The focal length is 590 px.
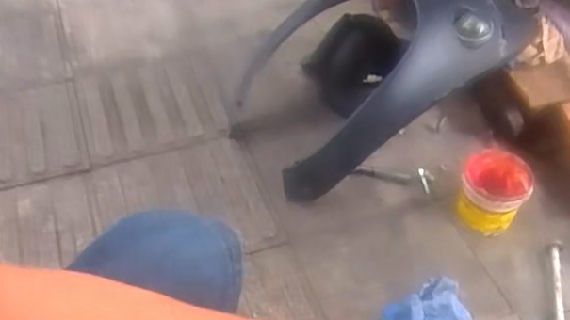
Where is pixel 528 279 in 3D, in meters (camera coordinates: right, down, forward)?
(0.418, 0.204, 0.962)

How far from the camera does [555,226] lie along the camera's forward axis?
1059mm

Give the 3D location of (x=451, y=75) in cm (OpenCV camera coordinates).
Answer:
(30.0, -15.0, 104.0)

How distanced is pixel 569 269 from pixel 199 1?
3.480 feet

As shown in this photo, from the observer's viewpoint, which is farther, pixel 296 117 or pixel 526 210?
pixel 296 117

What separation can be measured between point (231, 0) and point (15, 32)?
502 millimetres

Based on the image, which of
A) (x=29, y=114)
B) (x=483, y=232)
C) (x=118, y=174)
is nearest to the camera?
(x=483, y=232)

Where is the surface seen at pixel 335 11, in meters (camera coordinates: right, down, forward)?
(0.115, -0.323, 1.312)

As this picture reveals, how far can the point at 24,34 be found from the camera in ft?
4.811

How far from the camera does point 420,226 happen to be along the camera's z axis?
3.443ft

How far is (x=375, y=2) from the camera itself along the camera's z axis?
1.305m

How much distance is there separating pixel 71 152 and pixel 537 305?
88.4 cm

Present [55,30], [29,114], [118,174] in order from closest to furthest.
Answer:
[118,174], [29,114], [55,30]

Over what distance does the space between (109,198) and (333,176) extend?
0.434 m

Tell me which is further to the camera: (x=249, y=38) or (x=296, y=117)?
(x=249, y=38)

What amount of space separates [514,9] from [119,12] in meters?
0.980

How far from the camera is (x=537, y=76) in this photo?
1118 millimetres

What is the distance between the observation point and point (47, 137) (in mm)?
1200

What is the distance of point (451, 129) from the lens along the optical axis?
1.199 metres

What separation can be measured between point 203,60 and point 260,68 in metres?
0.140

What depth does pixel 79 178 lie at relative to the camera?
113.8 centimetres

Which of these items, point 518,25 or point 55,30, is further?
point 55,30

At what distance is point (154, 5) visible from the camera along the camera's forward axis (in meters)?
1.522
